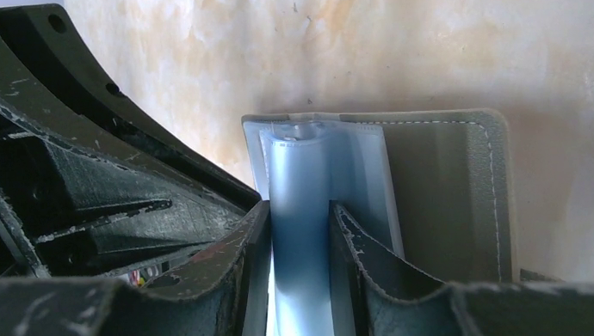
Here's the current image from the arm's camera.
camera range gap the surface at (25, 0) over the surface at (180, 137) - 24.2cm
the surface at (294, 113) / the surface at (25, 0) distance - 58.3cm
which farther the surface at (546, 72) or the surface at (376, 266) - the surface at (546, 72)
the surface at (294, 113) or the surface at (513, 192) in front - the surface at (513, 192)
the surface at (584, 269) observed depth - 10.7cm
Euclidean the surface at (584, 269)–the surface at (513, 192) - 2.9cm
